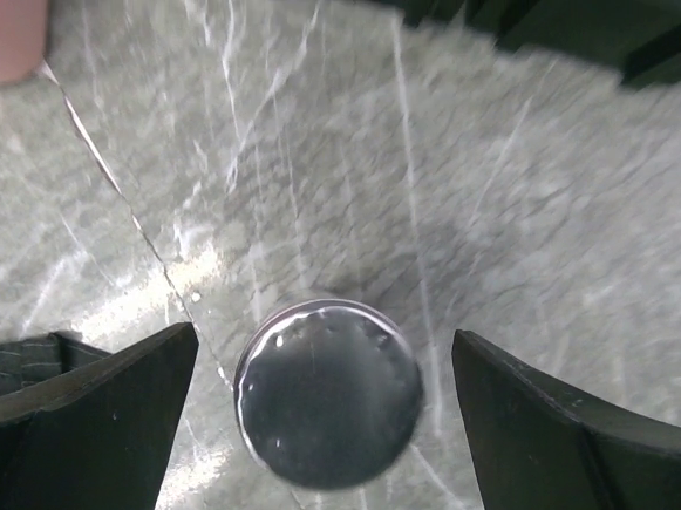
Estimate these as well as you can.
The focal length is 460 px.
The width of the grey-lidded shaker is 5.5 cm.
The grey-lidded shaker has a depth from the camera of 13.2 cm.
